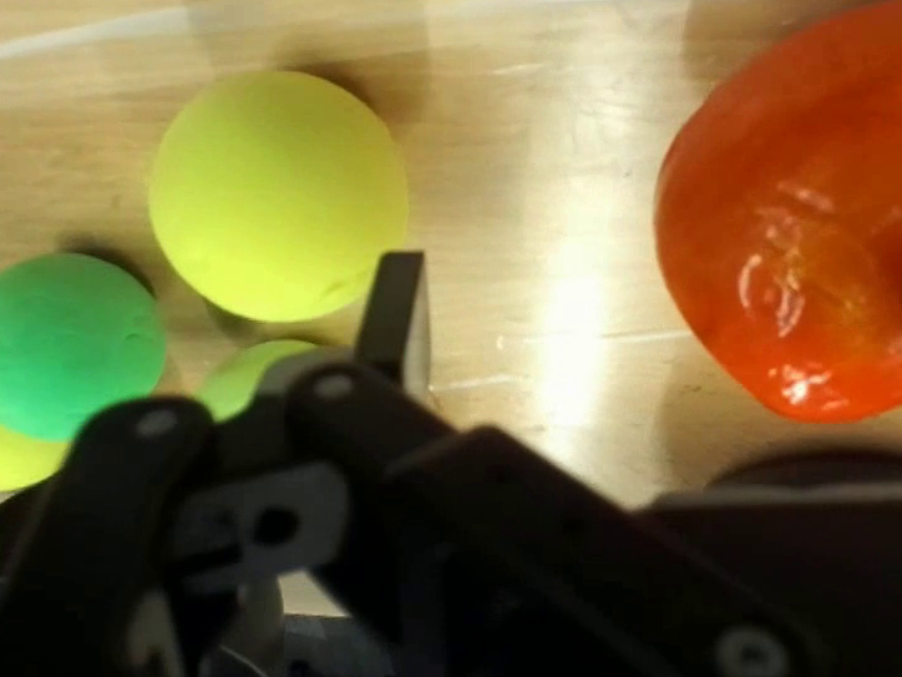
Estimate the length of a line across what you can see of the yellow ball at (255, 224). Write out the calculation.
Actual span ≈ 5.9 cm
Edge pixels: (203, 296), (351, 94)
Span in pixels = √((351 - 203)² + (296 - 94)²) = 250 px
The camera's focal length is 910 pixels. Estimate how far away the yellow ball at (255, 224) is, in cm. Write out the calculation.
Depth = focal length × actual span / span in pixels = 910 × 5.9 / 250 = 21.5 cm
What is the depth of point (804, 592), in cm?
8.3
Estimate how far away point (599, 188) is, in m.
0.242
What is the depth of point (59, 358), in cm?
27.4
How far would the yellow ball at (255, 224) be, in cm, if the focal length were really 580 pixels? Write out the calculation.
Depth = focal length × actual span / span in pixels = 580 × 5.9 / 250 = 13.7 cm
